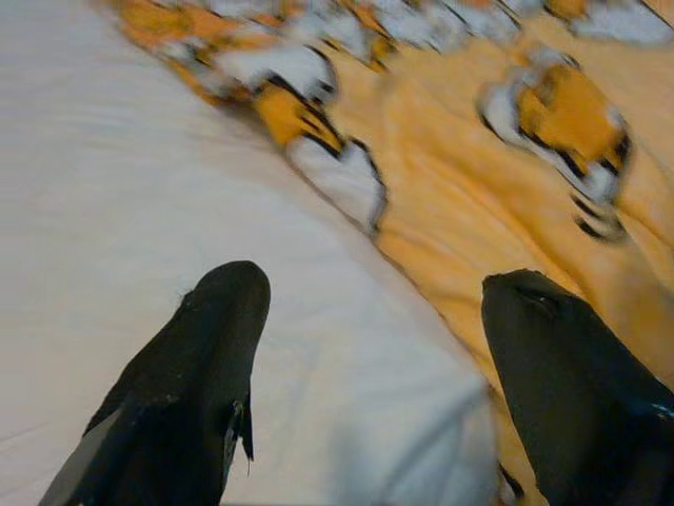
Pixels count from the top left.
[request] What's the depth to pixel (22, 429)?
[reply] About 253 millimetres.
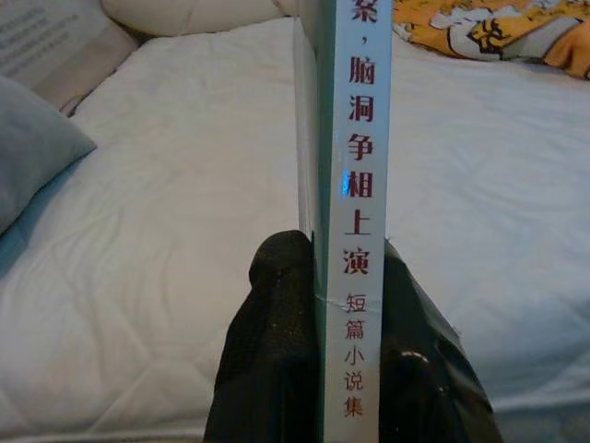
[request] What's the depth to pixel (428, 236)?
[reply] About 383 millimetres.
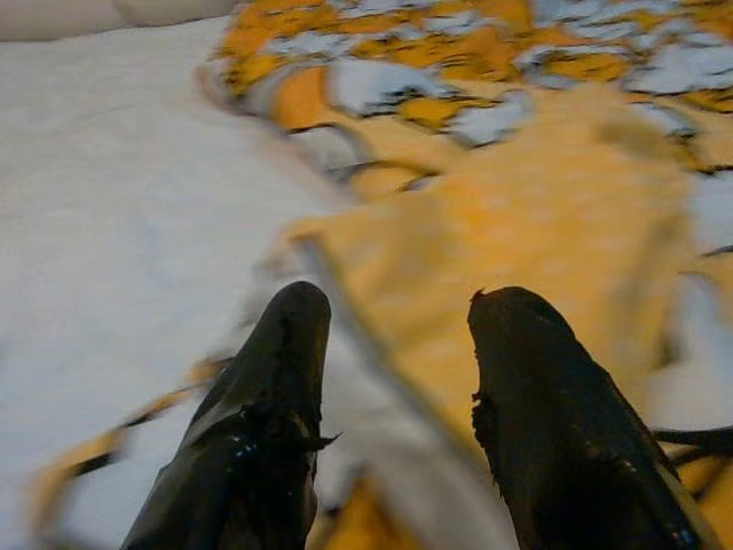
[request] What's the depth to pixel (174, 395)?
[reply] About 244 millimetres.
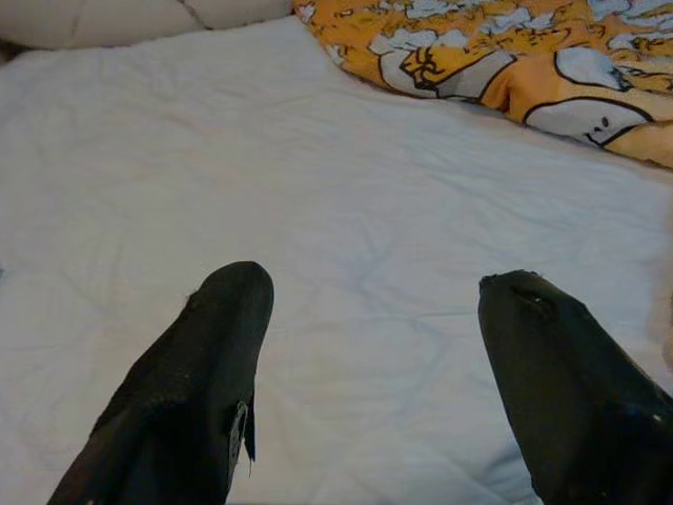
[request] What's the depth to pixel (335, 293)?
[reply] About 371 millimetres.
